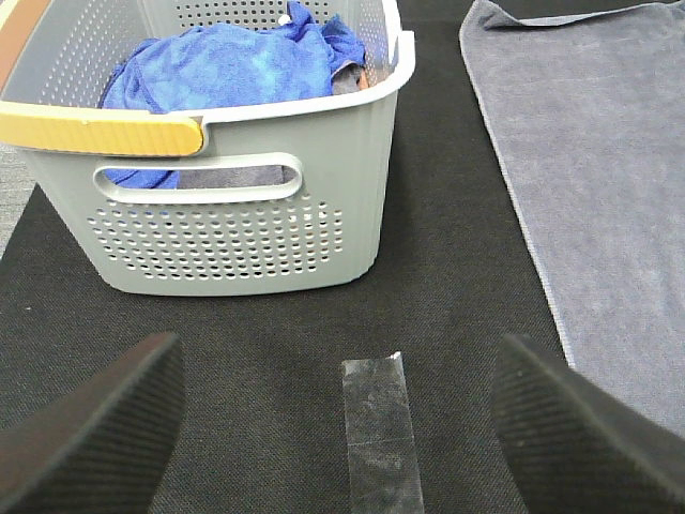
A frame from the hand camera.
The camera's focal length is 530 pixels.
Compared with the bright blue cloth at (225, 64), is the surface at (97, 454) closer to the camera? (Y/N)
Y.
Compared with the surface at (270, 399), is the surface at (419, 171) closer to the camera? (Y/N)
N.
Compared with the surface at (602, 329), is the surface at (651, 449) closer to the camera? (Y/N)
Y.
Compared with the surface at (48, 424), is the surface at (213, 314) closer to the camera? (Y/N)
N.
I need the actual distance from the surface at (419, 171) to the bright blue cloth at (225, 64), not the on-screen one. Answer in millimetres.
~209 mm.
